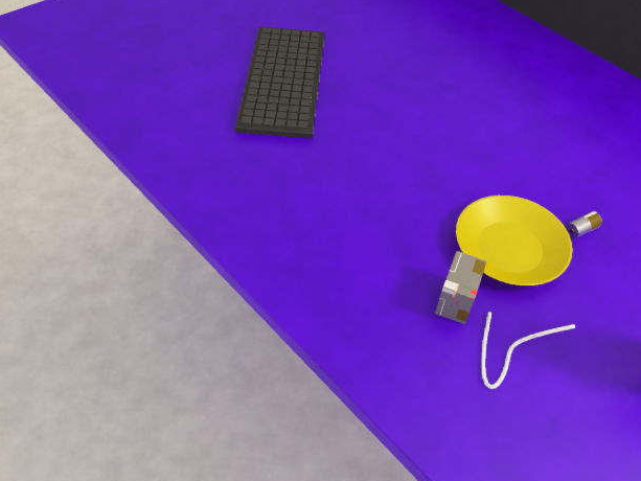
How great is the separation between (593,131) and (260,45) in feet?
2.069

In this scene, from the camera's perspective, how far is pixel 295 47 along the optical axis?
1.219 metres

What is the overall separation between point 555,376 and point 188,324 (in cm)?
126.4

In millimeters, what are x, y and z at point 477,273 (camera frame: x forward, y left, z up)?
(840, -207, -43)

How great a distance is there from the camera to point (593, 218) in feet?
3.145

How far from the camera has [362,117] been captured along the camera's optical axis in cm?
112.4

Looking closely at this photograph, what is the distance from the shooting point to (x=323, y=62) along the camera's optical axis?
4.008ft

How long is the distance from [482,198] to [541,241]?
108 millimetres

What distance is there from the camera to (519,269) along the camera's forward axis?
3.018 feet

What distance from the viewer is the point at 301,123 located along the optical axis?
3.550 feet

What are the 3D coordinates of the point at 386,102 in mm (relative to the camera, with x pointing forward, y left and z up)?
(1152, -119, 248)

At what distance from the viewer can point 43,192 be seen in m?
2.181

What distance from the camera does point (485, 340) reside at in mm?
843

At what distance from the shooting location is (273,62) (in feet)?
3.895

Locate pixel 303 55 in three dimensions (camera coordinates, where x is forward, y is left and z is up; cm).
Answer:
(120.3, 3.1, 34.6)

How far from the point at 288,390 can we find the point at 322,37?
37.65 inches
